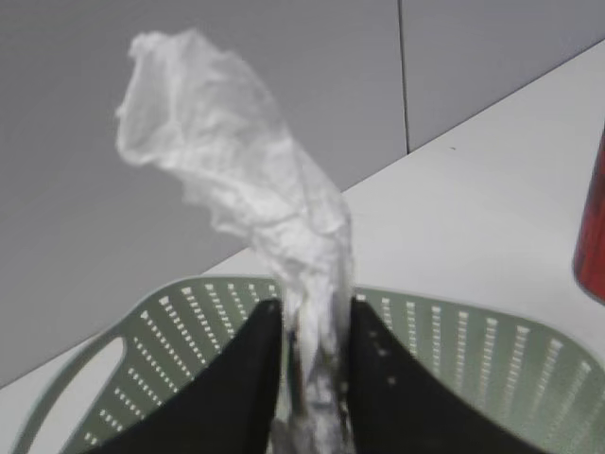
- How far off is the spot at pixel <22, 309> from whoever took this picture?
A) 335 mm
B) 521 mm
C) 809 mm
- A
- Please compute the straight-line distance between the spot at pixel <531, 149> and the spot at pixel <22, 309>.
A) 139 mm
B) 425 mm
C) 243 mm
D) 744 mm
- B
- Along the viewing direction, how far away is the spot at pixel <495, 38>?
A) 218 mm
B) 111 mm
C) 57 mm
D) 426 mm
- D
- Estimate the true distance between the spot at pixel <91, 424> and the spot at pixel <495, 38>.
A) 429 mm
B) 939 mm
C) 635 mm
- A
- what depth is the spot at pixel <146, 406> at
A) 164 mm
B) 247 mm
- B
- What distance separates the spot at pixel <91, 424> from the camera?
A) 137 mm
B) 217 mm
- B
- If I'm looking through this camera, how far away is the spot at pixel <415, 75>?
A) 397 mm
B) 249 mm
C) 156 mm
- A
